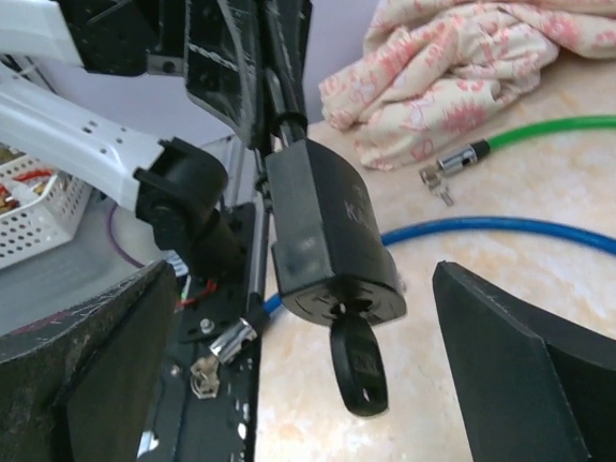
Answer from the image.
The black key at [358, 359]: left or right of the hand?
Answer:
Right
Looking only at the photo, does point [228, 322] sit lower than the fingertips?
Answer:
Yes
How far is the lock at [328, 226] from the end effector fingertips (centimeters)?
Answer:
2.6 centimeters
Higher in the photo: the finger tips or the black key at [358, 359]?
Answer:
The finger tips
